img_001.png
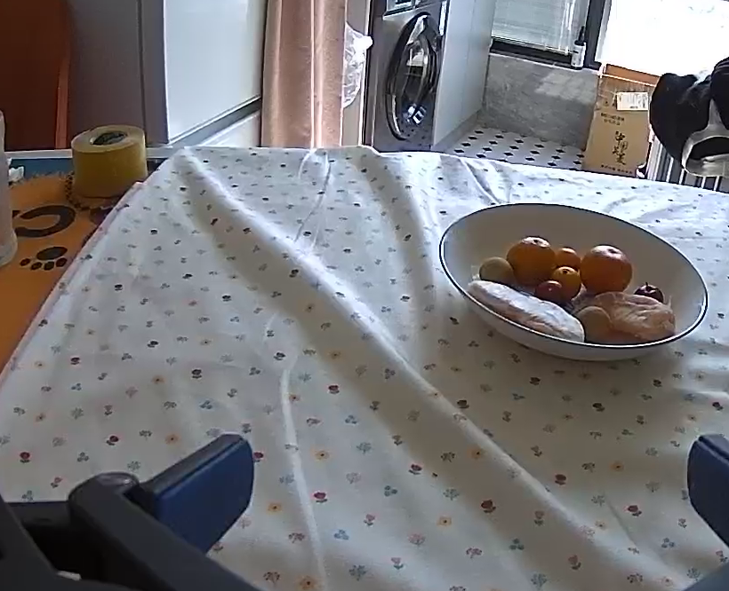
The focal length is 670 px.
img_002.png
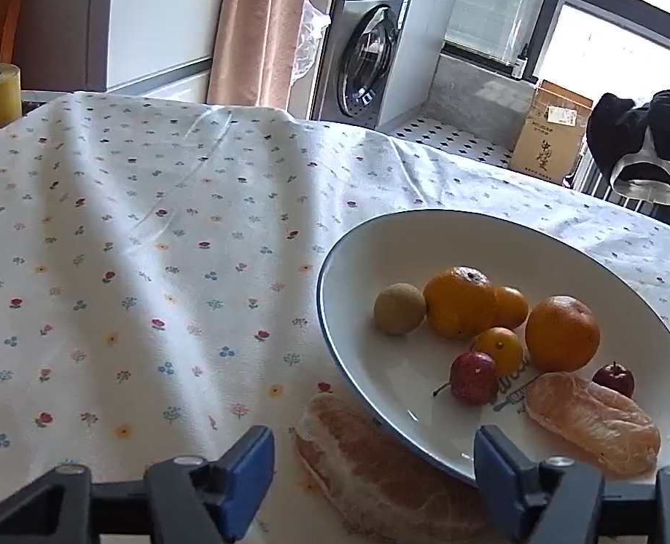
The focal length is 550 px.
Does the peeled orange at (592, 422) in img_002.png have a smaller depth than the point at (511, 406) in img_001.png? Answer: Yep
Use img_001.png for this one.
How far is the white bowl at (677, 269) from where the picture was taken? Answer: ~49.1 centimeters
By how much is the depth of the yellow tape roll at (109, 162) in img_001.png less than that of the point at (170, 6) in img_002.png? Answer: 32.2 centimeters
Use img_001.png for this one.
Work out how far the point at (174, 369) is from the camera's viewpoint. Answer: ~41.6 centimeters
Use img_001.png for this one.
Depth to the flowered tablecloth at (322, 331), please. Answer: ~45.6 centimeters
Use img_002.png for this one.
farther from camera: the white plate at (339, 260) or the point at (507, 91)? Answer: The point at (507, 91)
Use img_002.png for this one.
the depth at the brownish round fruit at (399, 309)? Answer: ~26.9 centimeters
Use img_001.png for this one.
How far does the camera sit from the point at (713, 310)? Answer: ~50.0 centimeters
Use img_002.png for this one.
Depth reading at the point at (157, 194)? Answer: ~35.8 centimeters
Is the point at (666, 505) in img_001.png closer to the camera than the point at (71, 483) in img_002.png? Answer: Nope
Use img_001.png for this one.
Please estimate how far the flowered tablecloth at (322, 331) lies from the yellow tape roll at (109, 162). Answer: ~32.5 centimeters
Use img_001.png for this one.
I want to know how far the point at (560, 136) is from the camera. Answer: ~298.4 centimeters
